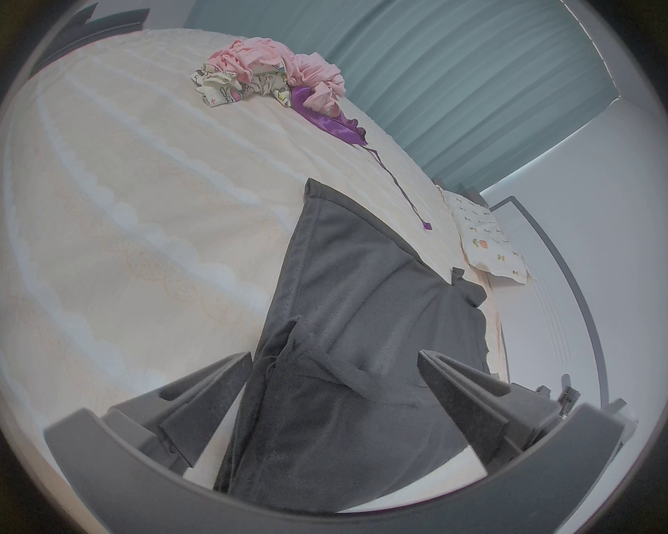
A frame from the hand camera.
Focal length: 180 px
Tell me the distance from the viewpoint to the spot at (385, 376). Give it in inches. 5.9 in
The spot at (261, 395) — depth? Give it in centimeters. 8.9 cm
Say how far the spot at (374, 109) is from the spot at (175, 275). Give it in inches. 61.5 in
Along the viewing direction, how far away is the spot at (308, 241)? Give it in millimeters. 160 mm
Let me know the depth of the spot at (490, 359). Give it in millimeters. 436 mm
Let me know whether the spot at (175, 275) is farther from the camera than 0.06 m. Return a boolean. true
